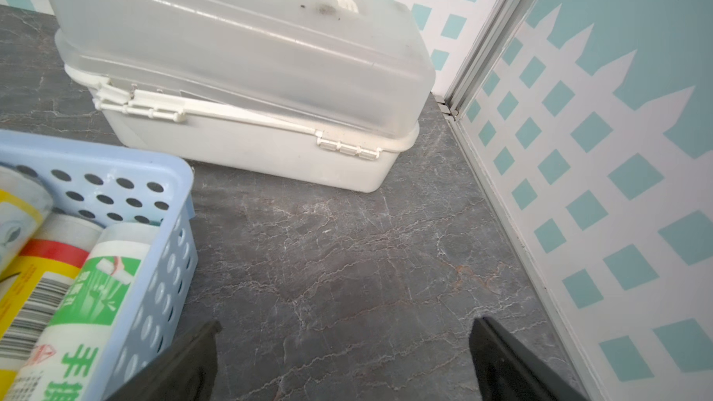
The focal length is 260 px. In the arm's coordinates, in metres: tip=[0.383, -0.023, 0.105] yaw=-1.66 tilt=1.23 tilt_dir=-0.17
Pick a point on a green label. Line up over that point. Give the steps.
Green label: at (94, 298)
Going straight down, the gripper lands at: (309, 388)
Gap right in the picture ≈ -0.111 m
Gap up in the picture ≈ 0.021 m
Picture right, in the arm's axes = (cos(yaw), sin(yaw)) = (cos(-1.66), sin(-1.66)) = (-0.089, -0.996)
Picture up, in the arm's axes = (-sin(yaw), cos(yaw)) = (0.996, -0.089)
Move = gap right × picture right + gap up × picture up = -0.111 × (-0.089, -0.996) + 0.021 × (0.996, -0.089) = (0.031, 0.109) m
Goal = tip + move = (0.383, -0.023) + (0.031, 0.109) = (0.414, 0.086) m
Length of the move = √(0.031² + 0.109²) = 0.113 m
Already lined up (within 0.02 m)? 0.113 ≥ 0.02, so no
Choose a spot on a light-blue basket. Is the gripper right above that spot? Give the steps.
Light-blue basket: at (109, 184)
Going straight down, the gripper lands at: (309, 388)
Gap right in the picture ≈ -0.127 m
Gap up in the picture ≈ 0.073 m
Picture right, in the arm's axes = (cos(yaw), sin(yaw)) = (cos(-1.66), sin(-1.66)) = (-0.089, -0.996)
Picture up, in the arm's axes = (-sin(yaw), cos(yaw)) = (0.996, -0.089)
Move = gap right × picture right + gap up × picture up = -0.127 × (-0.089, -0.996) + 0.073 × (0.996, -0.089) = (0.084, 0.120) m
Goal = tip + move = (0.383, -0.023) + (0.084, 0.120) = (0.467, 0.097) m
Length of the move = √(0.084² + 0.120²) = 0.146 m
Lined up (within 0.02 m)? 0.146 ≥ 0.02, so no
